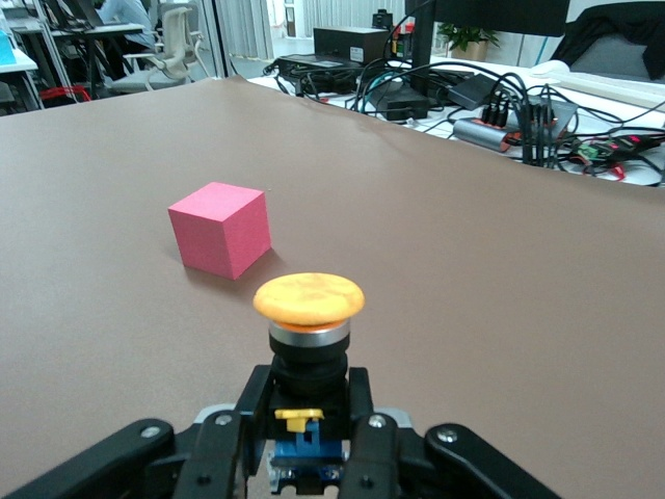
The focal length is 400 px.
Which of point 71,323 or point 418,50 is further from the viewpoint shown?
point 418,50

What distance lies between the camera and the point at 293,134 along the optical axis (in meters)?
0.677

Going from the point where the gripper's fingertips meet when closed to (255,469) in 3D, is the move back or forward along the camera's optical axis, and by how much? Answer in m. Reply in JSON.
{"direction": "back", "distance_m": 0.036}

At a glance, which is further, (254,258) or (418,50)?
(418,50)

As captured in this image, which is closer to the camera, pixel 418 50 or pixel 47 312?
pixel 47 312

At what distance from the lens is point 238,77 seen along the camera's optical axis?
111.4 cm

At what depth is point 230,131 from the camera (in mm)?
704

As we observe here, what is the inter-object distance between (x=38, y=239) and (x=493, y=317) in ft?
1.459

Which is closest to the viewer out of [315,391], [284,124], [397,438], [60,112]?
[397,438]

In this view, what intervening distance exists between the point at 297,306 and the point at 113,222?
15.40 inches

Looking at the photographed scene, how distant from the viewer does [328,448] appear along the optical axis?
0.438 ft

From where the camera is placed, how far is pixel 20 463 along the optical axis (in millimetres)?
217

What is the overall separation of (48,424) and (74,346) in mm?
65

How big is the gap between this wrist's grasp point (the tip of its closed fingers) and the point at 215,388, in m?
0.113

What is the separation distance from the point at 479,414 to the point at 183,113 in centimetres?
79.7

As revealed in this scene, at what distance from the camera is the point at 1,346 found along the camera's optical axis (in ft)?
0.949

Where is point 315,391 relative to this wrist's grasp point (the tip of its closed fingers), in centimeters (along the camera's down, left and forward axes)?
(-1.7, -0.4, -3.1)

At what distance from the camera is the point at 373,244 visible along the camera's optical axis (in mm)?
387

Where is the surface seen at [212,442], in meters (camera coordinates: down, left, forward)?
(0.048, 0.032, 0.103)

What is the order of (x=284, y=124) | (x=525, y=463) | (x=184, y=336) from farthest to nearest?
(x=284, y=124) > (x=184, y=336) > (x=525, y=463)

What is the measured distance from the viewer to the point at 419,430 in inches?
8.84

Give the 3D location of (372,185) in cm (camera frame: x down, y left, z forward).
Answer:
(-8.5, -4.5, 50.0)

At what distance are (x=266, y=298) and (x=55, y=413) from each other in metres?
0.199

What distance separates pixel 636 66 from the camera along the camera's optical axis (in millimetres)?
1521

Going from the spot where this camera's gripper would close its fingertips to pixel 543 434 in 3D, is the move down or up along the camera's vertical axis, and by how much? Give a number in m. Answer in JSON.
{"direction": "down", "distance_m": 0.037}

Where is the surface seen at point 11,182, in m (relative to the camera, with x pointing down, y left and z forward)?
(-0.097, 0.440, 0.543)

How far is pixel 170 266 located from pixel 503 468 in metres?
0.333
